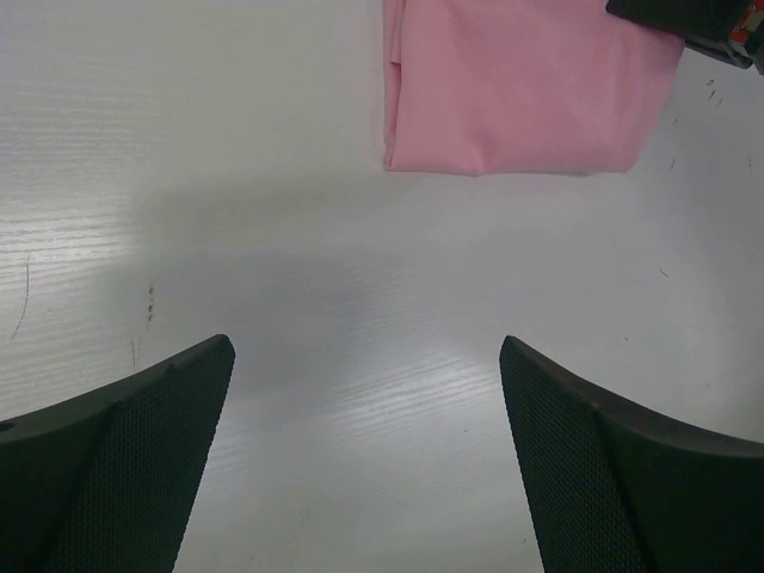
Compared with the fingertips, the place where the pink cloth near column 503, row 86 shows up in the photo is higher.
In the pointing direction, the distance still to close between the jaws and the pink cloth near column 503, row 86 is 20.0 centimeters.
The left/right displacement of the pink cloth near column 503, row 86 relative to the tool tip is 7.9 centimeters to the right.
